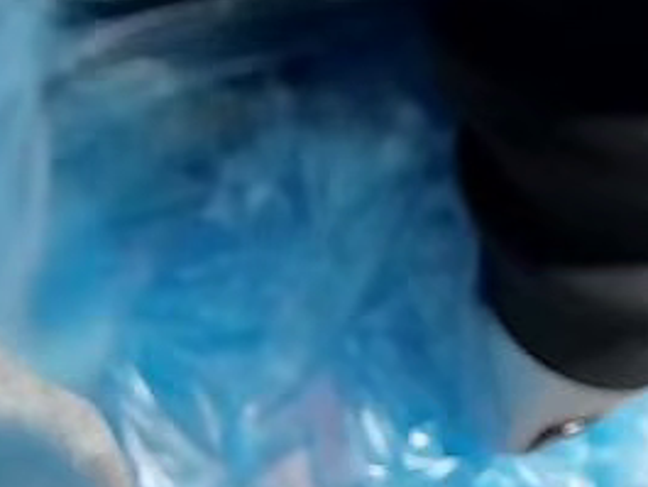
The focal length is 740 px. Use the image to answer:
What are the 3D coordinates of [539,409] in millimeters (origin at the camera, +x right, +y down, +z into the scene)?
(26, 20, 87)

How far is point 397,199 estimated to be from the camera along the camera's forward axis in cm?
8.2

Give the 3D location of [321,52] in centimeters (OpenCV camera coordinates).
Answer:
(0.0, -1.8, 7.4)

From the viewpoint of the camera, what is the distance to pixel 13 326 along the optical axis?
0.316 ft

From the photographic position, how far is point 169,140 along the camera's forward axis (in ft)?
0.274

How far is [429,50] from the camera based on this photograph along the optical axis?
6.3 centimetres

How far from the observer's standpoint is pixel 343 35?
7.2 centimetres

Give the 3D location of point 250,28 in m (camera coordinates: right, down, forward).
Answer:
(-0.007, -0.020, 0.074)

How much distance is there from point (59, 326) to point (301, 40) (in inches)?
1.93

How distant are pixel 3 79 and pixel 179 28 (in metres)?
0.022

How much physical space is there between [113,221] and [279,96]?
26 millimetres

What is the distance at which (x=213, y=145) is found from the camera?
0.272 ft

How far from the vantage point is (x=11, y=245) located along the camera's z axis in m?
0.092

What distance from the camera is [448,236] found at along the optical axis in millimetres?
82

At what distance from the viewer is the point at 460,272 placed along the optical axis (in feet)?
0.273

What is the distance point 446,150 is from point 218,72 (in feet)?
0.079

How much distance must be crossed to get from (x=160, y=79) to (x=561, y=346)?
1.89 inches

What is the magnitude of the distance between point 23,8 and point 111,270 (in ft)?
0.096
